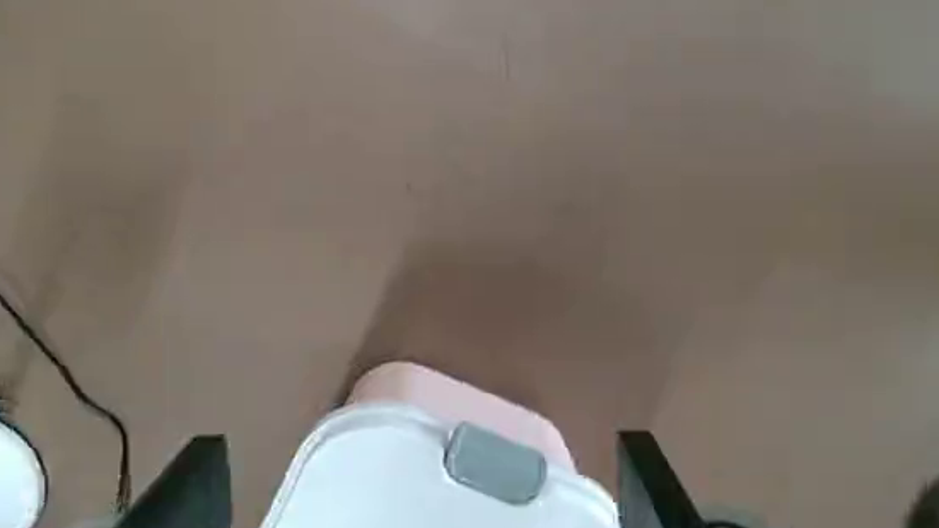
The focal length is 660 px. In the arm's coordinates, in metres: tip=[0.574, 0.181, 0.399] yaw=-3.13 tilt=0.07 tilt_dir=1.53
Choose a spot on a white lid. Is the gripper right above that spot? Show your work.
White lid: pixel (369, 527)
Going straight down, the gripper lands at: (457, 185)
Gap right in the picture ≈ -0.056 m
Gap up in the picture ≈ -0.197 m
Picture right, in the arm's axes = (cos(yaw), sin(yaw)) = (cos(-3.13), sin(-3.13)) = (-1.000, -0.012)
Picture up, in the arm's axes = (-sin(yaw), cos(yaw)) = (0.012, -1.000)
Move = gap right * picture right + gap up * picture up = -0.056 * (-1.000, -0.012) + (-0.197) * (0.012, -1.000) = (0.054, 0.198) m
Target = tip + move = (0.574, 0.181) + (0.054, 0.198) = (0.628, 0.379) m
Distance to move = sqrt(0.054^2 + 0.198^2) = 0.205 m
Lined up (within 0.02 m)? 0.205 >= 0.02, so no
